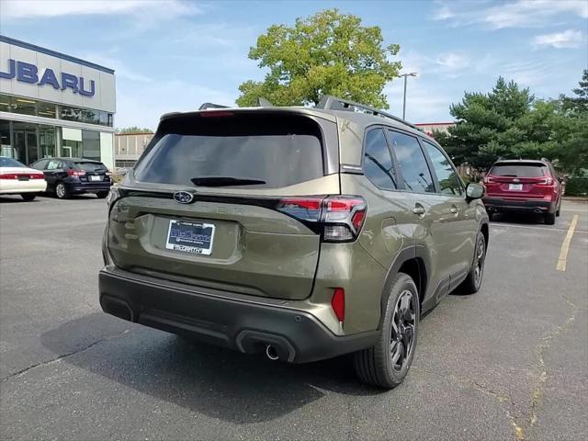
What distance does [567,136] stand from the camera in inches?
1158

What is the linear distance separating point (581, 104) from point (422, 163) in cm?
4175

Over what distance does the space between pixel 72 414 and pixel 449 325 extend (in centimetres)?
319

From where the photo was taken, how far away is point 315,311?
2.54 m

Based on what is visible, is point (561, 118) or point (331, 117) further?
point (561, 118)

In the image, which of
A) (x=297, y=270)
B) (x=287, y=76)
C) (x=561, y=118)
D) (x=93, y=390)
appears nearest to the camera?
(x=297, y=270)

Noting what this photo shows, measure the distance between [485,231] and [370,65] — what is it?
3716 centimetres

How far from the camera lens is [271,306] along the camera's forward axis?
2566mm

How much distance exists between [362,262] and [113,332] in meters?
2.47

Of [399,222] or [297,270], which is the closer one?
[297,270]

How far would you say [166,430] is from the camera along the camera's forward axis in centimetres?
268

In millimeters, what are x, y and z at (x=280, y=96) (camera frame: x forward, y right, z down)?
(38250, -1029, -9618)

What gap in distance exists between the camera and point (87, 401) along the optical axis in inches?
117

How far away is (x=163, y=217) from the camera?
301cm

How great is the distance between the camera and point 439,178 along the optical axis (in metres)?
4.42

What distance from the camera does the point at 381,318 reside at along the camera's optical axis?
2.92 meters

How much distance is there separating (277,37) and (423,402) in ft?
133

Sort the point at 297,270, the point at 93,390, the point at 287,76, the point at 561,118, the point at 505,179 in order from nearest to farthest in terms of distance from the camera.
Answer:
the point at 297,270 < the point at 93,390 < the point at 505,179 < the point at 561,118 < the point at 287,76

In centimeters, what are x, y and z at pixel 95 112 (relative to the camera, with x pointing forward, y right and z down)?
(2802, -1126, -611)

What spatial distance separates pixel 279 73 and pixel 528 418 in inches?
1568

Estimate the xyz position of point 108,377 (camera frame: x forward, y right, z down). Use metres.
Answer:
(3.30, -1.23, 1.04)

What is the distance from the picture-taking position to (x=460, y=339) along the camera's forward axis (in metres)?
4.18
